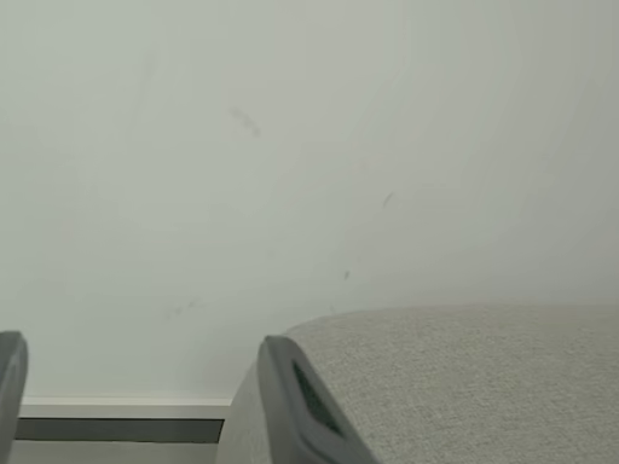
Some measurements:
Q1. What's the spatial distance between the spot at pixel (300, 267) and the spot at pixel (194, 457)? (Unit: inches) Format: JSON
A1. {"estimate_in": 11.5}

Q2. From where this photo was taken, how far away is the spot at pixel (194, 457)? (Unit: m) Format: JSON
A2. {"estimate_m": 0.752}

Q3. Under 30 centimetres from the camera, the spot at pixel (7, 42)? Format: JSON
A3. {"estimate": false}

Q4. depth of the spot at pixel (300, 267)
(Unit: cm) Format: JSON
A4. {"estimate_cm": 71.6}

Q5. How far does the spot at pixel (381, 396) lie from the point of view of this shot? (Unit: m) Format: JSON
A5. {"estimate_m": 0.370}

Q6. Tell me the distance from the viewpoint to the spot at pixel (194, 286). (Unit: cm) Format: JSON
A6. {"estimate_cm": 69.6}

